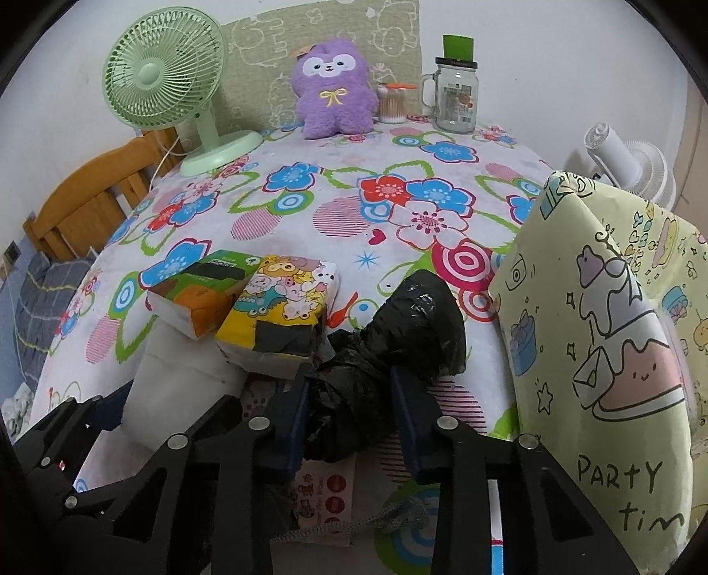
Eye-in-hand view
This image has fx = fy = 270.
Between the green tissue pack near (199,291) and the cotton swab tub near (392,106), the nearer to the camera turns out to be the green tissue pack.
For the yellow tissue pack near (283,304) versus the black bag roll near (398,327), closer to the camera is the black bag roll.
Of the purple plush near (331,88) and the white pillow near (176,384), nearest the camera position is the white pillow.
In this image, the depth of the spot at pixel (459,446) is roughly sixty-two millimetres.
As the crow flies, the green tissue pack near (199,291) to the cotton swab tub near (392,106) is four hundred seventy millimetres.
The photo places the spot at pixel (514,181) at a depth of two hundred sixty-nine millimetres.
